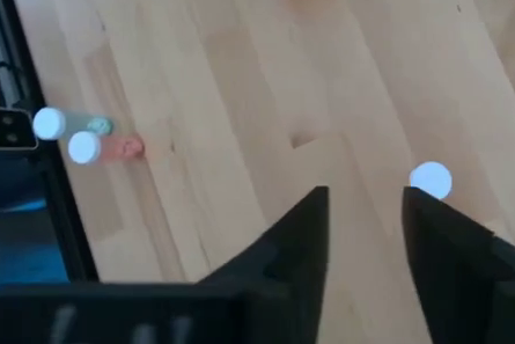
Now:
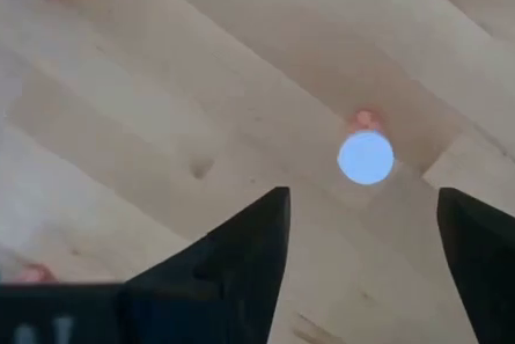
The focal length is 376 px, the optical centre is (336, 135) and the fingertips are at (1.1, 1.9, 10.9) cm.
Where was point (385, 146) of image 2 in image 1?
[448, 178]
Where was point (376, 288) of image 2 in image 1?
[365, 301]
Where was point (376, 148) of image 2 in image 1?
[444, 174]
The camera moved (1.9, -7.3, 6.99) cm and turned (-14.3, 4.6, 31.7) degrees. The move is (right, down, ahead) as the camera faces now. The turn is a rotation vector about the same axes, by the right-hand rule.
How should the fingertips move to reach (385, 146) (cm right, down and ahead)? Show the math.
In image 1: (448, 178)
Lens distortion: small
Corrected for the turn = (448, 178) rotated by (14.3, -4.6, -31.7) degrees = (400, 31)
Disparity in y = 31 - 146 = -115 px
Pixels from centre = 31 - 135 = -104 px
Depth = (focal length * move down - pixels from centre * move ahead) / disparity = (376 * (-7.3) - (-104) * 6.99) / (-115) = (-2744.8 - (-726.96)) / (-115) = -2017.84 / (-115) = 17.5 cm
Right of the camera = (x - centre x) * depth / focal length = (385 - 336) * 17.5 / 376 = 2.3 cm
Down from the camera = (y - centre y) * depth / focal length = (146 - 135) * 17.5 / 376 = 0.5 cm
Offset = (right, down, depth) - fingertips = (2.3, 0.5, 17.5) - (1.1, 1.9, 10.9) = (1.2, -1.4, 6.6) cm
Between the fingers? no
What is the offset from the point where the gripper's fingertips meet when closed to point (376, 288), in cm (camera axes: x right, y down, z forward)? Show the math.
In image 1: (365, 301)
Lens distortion: small
Corrected for the turn = (365, 301) rotated by (14.3, -4.6, -31.7) degrees = (388, 173)
Disparity in y = 173 - 288 = -115 px
Pixels from centre = 173 - 135 = 38 px
Depth = (focal length * move down - pixels from centre * move ahead) / disparity = (376 * (-7.3) - 38 * 6.99) / (-115) = (-2744.8 - 265.62) / (-115) = -3010.42 / (-115) = 26.2 cm
Right of the camera = (x - centre x) * depth / focal length = (376 - 336) * 26.2 / 376 = 2.8 cm
Down from the camera = (y - centre y) * depth / focal length = (288 - 135) * 26.2 / 376 = 10.7 cm
Offset = (right, down, depth) - fingertips = (2.8, 10.7, 26.2) - (1.1, 1.9, 10.9) = (1.7, 8.8, 15.3) cm
Between the fingers? no
